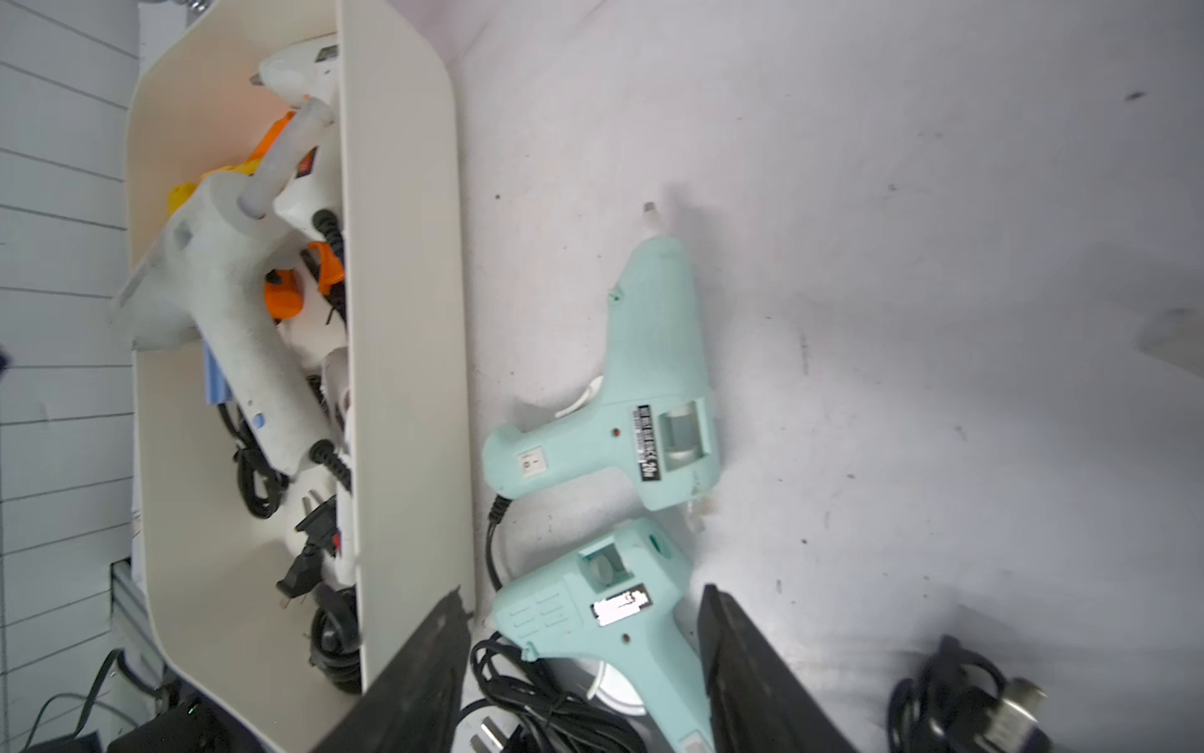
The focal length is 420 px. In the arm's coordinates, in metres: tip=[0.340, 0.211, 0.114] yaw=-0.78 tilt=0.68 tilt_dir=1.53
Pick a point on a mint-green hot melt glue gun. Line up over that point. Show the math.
Mint-green hot melt glue gun: at (641, 430)
Going straight down, the gripper lands at: (696, 511)
Offset right in the picture ≈ -0.015 m
Offset up in the picture ≈ 0.033 m
Picture right, in the arm's axes = (cos(yaw), sin(yaw)) = (cos(-0.78), sin(-0.78)) = (0.711, -0.703)
Picture up, in the arm's axes = (-sin(yaw), cos(yaw)) = (0.703, 0.711)
Move = offset right × picture right + offset up × picture up = -0.015 × (0.711, -0.703) + 0.033 × (0.703, 0.711) = (0.013, 0.034) m
Goal = tip + move = (0.340, 0.211) + (0.013, 0.034) = (0.353, 0.245) m
Distance to move = √(0.013² + 0.034²) = 0.036 m
Lined up before moving (within 0.02 m)? 0.036 ≥ 0.02, so no
